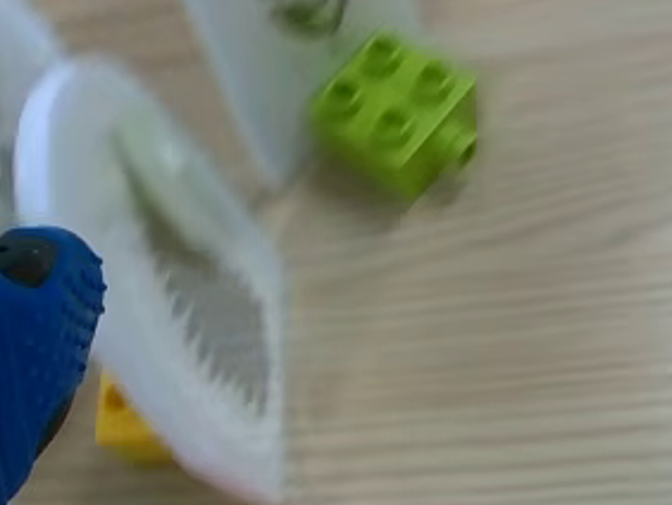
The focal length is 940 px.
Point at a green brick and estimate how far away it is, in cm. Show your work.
Position in the image: (396, 115)
Opposite edges: (333, 76), (471, 156)
Size in the image = sqrt((471 - 333)**2 + (156 - 76)**2) = 160 px
Physical size ~ 3.9 cm
Distance = focal length * physical size / size in the image = 940 * 3.9 / 160 = 22.9 cm
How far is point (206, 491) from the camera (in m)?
0.217
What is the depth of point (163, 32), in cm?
29.5
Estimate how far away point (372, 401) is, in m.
0.217
